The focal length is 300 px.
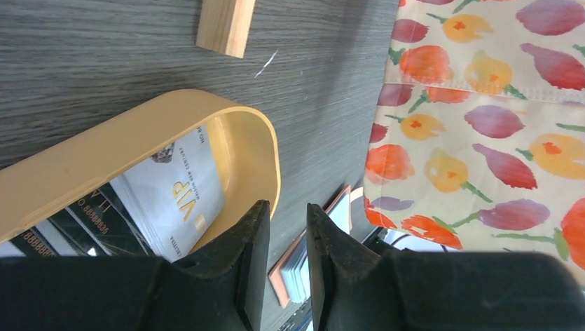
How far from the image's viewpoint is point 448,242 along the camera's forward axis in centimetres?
21.7

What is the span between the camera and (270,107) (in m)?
0.222

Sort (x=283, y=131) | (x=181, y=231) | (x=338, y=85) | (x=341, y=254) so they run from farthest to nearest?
(x=338, y=85) → (x=283, y=131) → (x=181, y=231) → (x=341, y=254)

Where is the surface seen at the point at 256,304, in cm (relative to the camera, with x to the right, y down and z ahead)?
(-1.1, 4.3, 9.3)

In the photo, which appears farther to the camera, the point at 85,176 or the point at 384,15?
the point at 384,15

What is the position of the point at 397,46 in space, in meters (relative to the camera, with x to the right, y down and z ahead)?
(0.073, -0.082, 0.210)

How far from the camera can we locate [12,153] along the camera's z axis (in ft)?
0.368

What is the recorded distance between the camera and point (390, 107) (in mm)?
214

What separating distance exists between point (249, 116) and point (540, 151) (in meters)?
0.174

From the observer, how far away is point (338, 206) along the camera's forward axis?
389 millimetres

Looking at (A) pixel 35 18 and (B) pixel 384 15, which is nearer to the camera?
(A) pixel 35 18

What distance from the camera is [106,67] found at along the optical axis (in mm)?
126

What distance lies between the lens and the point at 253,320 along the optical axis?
87 mm

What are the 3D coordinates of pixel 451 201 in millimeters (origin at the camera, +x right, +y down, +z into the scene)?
(108, 24, 204)

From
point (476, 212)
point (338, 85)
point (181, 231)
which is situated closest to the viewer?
point (181, 231)

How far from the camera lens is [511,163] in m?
0.187

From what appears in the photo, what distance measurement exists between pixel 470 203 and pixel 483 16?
12.1 cm

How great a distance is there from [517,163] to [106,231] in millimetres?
230

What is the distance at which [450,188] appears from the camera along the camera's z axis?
203 millimetres

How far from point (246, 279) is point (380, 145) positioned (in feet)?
0.548

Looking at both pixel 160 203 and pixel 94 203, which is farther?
pixel 160 203

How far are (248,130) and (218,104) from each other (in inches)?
1.64

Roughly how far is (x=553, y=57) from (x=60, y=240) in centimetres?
26.9
